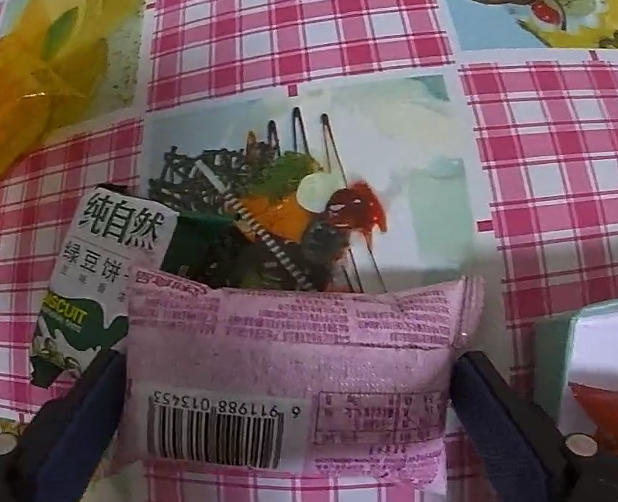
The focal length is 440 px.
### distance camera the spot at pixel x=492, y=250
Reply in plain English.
The image puts the spot at pixel x=492, y=250 at a depth of 13.1 centimetres.

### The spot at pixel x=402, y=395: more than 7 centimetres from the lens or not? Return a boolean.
True

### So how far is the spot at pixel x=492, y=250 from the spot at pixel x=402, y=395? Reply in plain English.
The real-world distance between the spot at pixel x=492, y=250 and the spot at pixel x=402, y=395 is approximately 5.7 centimetres.

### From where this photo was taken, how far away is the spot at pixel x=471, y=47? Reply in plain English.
Seen from the camera, the spot at pixel x=471, y=47 lies at a depth of 14.5 centimetres.

